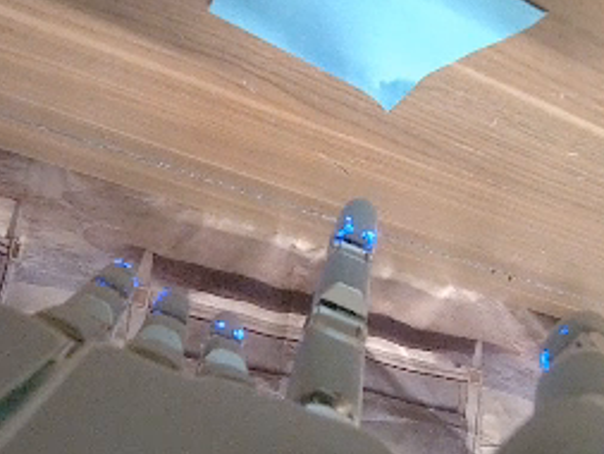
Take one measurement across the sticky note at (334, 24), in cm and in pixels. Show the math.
Physical size ≈ 8.4 cm
Edges: (214, 1), (474, 52)
Size in the image = sqrt((474 - 214)^2 + (52 - 1)^2) = 265 px
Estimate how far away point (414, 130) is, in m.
0.245
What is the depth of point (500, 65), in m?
0.172
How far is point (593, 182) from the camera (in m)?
0.252
